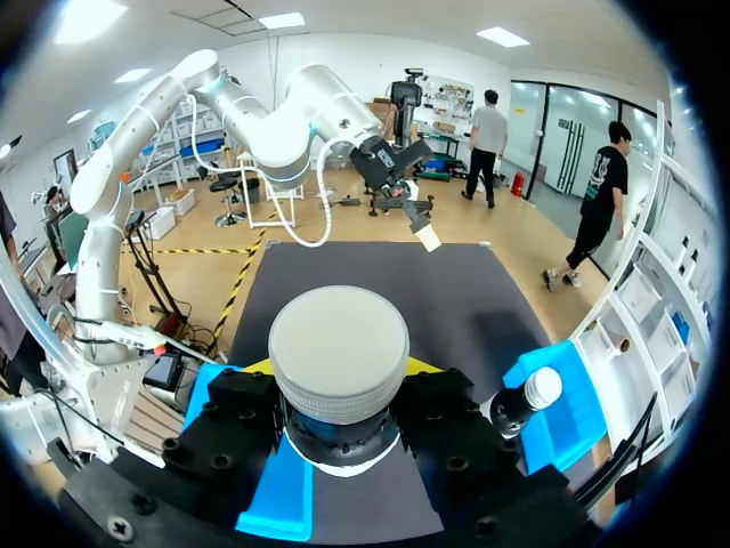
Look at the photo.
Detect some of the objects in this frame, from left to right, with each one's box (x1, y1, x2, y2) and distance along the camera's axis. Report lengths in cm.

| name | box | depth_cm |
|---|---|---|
| white shelf rack | [139, 102, 225, 188] | 288.1 |
| white storage bin | [141, 207, 176, 241] | 198.6 |
| white storage bin | [167, 188, 195, 216] | 229.5 |
| blue plastic tray | [180, 138, 225, 158] | 308.0 |
| black stool | [209, 175, 246, 227] | 202.6 |
| red fire extinguisher | [511, 171, 526, 196] | 322.2 |

